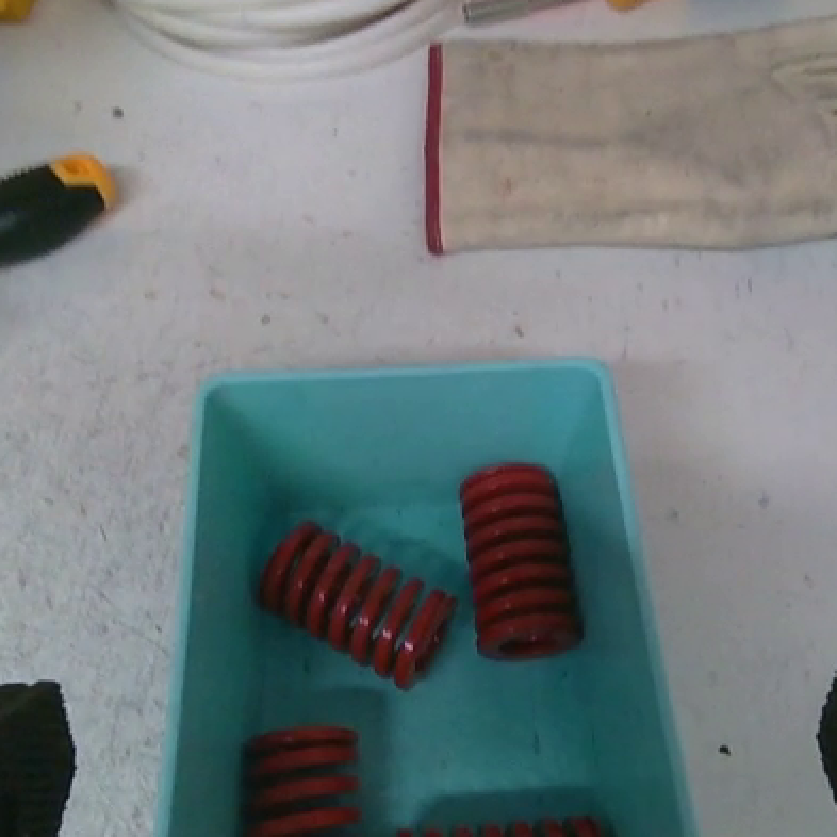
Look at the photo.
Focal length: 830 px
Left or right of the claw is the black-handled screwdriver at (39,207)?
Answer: Left
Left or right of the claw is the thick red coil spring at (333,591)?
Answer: Left
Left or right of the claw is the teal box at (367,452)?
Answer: Left
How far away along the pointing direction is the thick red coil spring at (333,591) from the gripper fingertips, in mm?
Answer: 114 mm
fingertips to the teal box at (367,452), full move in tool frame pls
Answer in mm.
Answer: Left 20 mm, down 44 mm, forward 144 mm
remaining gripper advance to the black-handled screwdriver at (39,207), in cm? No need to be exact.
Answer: 24 cm
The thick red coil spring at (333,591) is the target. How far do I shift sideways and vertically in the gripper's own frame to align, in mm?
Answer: Left 28 mm, down 71 mm
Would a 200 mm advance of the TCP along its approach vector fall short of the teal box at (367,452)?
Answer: No
